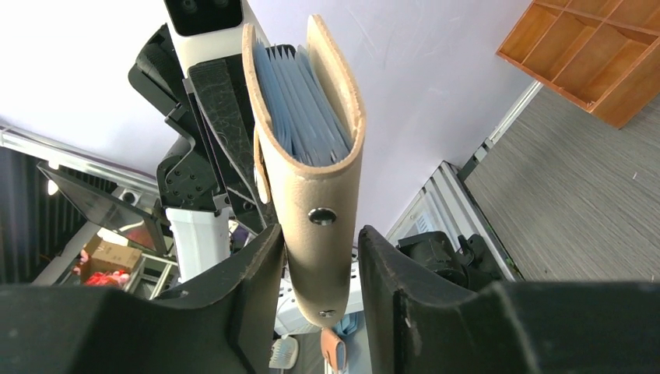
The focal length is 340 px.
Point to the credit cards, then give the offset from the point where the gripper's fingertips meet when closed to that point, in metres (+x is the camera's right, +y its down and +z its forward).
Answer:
(303, 117), offset (-0.003, -0.040, -0.051)

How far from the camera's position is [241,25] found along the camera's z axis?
0.676 ft

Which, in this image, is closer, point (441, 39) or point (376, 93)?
point (441, 39)

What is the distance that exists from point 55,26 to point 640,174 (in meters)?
0.824

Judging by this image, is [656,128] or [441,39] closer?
[656,128]

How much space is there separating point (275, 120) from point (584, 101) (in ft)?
1.596

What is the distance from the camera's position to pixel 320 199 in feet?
0.293

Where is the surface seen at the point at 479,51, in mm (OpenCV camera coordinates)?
(267, -242, 580)

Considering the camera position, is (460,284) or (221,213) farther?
(460,284)

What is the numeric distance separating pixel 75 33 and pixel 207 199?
44.9 centimetres

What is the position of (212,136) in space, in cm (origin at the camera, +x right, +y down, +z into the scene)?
(-7.0, -3.3, 20.6)

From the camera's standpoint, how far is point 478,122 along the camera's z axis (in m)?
0.655

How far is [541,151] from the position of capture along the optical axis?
0.478m

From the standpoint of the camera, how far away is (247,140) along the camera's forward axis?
187mm

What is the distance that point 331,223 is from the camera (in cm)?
9.8

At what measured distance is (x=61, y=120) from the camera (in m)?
0.633

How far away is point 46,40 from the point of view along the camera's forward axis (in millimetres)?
548

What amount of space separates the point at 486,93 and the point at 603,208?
32.2cm
